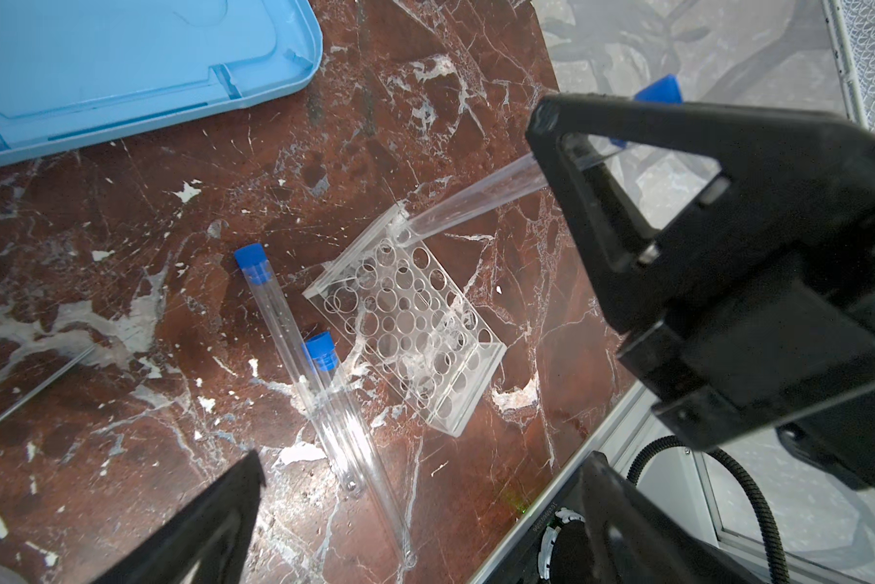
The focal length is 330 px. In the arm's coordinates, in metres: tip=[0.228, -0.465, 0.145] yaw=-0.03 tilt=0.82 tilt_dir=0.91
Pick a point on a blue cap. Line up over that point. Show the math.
Blue cap: pixel (322, 351)
Where the gripper would land: (301, 410)
Error right in the picture: about 0.007 m
Error up in the picture: about 0.034 m
Picture right, in the arm's axes = (cos(yaw), sin(yaw)) = (cos(-0.03), sin(-0.03)) = (1.000, -0.030)
Picture up, in the arm's axes = (-sin(yaw), cos(yaw)) = (0.030, 1.000)
Move = error right * picture right + error up * picture up = 0.007 * (1.000, -0.030) + 0.034 * (0.030, 1.000) = (0.008, 0.034) m
Target = tip + move = (0.228, -0.465) + (0.008, 0.034) = (0.236, -0.431) m
Length of the move = sqrt(0.008^2 + 0.034^2) = 0.035 m
Lined up before moving (within 0.02 m)? 0.035 >= 0.02, so no
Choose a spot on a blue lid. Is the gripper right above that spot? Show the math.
Blue lid: pixel (72, 74)
Where the gripper would land: (301, 410)
Error right in the picture: about -0.120 m
Error up in the picture: about 0.159 m
Picture right, in the arm's axes = (cos(yaw), sin(yaw)) = (cos(-0.03), sin(-0.03)) = (1.000, -0.030)
Picture up, in the arm's axes = (-sin(yaw), cos(yaw)) = (0.030, 1.000)
Move = error right * picture right + error up * picture up = -0.120 * (1.000, -0.030) + 0.159 * (0.030, 1.000) = (-0.115, 0.163) m
Target = tip + move = (0.228, -0.465) + (-0.115, 0.163) = (0.113, -0.302) m
Length of the move = sqrt((-0.115)^2 + 0.163^2) = 0.199 m
Lined up (within 0.02 m)? 0.199 >= 0.02, so no
